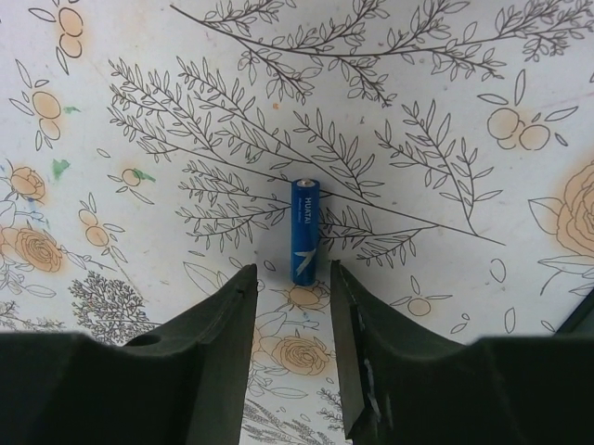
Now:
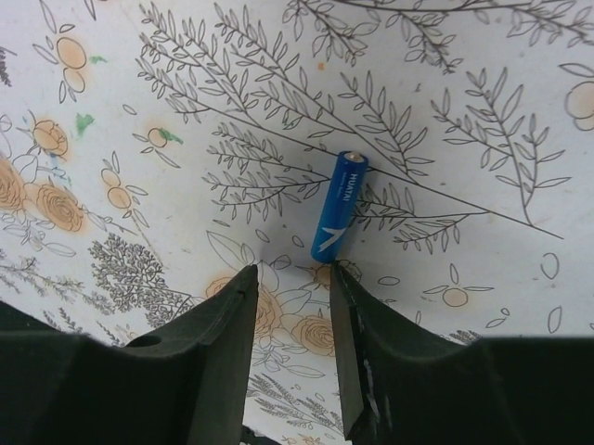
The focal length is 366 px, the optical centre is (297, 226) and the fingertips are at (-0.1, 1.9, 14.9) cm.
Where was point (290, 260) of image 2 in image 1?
[263, 284]
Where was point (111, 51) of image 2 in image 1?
[84, 101]
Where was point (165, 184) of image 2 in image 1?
[141, 220]
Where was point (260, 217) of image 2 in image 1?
[232, 245]
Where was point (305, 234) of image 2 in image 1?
[276, 258]
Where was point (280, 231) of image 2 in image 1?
[252, 257]
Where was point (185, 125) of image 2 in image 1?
[156, 164]
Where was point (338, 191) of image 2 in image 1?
[298, 215]
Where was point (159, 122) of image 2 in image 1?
[131, 163]
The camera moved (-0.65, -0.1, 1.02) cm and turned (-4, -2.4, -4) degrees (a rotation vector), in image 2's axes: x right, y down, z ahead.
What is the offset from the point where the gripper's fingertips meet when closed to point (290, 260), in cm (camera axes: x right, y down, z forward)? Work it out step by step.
In image 1: (263, 284)
Lens distortion: small
Without the rotation = (263, 284) rotated by (4, 2.4, 4) degrees = (276, 256)
Disparity in x = 276 - 290 = -14 px
Pixels from centre = 276 - 297 = -21 px
Depth = (focal length * move right - pixels from centre * move ahead) / disparity = (366 * (-0.65) - (-21) * 1.02) / (-14) = (-237.9 - (-21.42)) / (-14) = -216.48 / (-14) = 15.5 cm
Right of the camera = (x - centre x) * depth / focal length = (290 - 297) * 15.5 / 366 = -0.3 cm
Down from the camera = (y - centre y) * depth / focal length = (260 - 226) * 15.5 / 366 = 1.4 cm
From the fingertips = (right, down, depth) - fingertips = (-0.3, 1.4, 15.5) - (-0.1, 1.9, 14.9) = (-0.2, -0.5, 0.6) cm
Would closing now pinch that exact spot? maybe
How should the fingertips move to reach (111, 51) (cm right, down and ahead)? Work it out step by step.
In image 1: (84, 101)
Lens distortion: small
Without the rotation = (84, 101) rotated by (4, 2.4, 4) degrees = (109, 61)
Disparity in y = 61 - 51 = 10 px
Pixels from centre = 61 - 226 = -165 px
Depth = (focal length * move down - pixels from centre * move ahead) / disparity = (366 * (-0.1) - (-165) * 1.02) / 10 = (-36.6 - (-168.3)) / 10 = 131.7 / 10 = 13.2 cm
Right of the camera = (x - centre x) * depth / focal length = (111 - 297) * 13.2 / 366 = -6.7 cm
Down from the camera = (y - centre y) * depth / focal length = (51 - 226) * 13.2 / 366 = -6.3 cm
From the fingertips = (right, down, depth) - fingertips = (-6.7, -6.3, 13.2) - (-0.1, 1.9, 14.9) = (-6.6, -8.2, -1.7) cm
Would closing now pinch that exact spot? no
